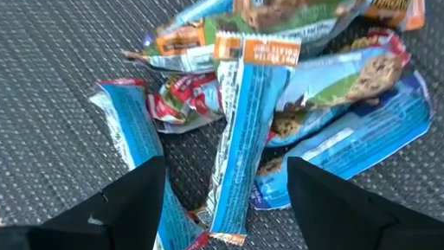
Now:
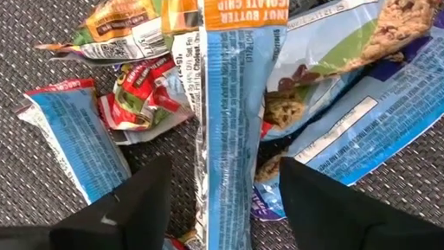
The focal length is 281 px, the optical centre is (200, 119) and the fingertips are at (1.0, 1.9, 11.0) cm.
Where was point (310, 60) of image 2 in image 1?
[309, 92]
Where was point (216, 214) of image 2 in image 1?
[227, 189]
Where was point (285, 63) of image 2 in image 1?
[291, 92]
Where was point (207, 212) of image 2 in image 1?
[220, 187]
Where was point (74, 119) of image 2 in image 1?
[131, 107]
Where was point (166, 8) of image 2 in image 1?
[218, 42]
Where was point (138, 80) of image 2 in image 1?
[182, 87]
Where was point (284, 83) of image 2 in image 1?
[288, 106]
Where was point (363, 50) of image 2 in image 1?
[346, 92]
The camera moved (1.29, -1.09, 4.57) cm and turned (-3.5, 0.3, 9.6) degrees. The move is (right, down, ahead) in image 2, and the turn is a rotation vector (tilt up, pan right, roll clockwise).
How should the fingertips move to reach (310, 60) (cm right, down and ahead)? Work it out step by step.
In image 1: (309, 92)
Lens distortion: small
Without the rotation = (309, 92) rotated by (3.5, -0.3, -9.6) degrees = (301, 57)
Parallax in x = 301 - 310 = -9 px, too small to triangulate
Depth by eye ≈ 11.2 cm
Right of the camera = (x - centre x) · depth / focal length = (310 - 200) · 11.2 / 281 = 4.4 cm
Down from the camera = (y - centre y) · depth / focal length = (60 - 119) · 11.2 / 281 = -2.4 cm
From the fingertips = (right, down, depth) - fingertips = (4.4, -2.4, 11.2) - (1.0, 1.9, 11.0) = (3.4, -4.3, 0.2) cm
Between the fingers? no
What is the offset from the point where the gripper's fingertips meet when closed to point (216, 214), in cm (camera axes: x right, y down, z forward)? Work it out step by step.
In image 1: (227, 189)
Lens distortion: small
Without the rotation = (227, 189) rotated by (3.5, -0.3, -9.6) degrees = (235, 166)
Parallax in y = 166 - 214 = -48 px
Pixels from centre = 166 - 119 = 47 px
Depth = (focal length · move down - pixels from centre · move ahead) / parallax = (281 · (-1.09) - 47 · 4.57) / (-48) = (-306.29 - 214.79) / (-48) = -521.08 / (-48) = 10.9 cm
Right of the camera = (x - centre x) · depth / focal length = (216 - 200) · 10.9 / 281 = 0.6 cm
Down from the camera = (y - centre y) · depth / focal length = (214 - 119) · 10.9 / 281 = 3.7 cm
From the fingertips = (right, down, depth) - fingertips = (0.6, 3.7, 10.9) - (1.0, 1.9, 11.0) = (-0.4, 1.8, -0.1) cm
Between the fingers? maybe
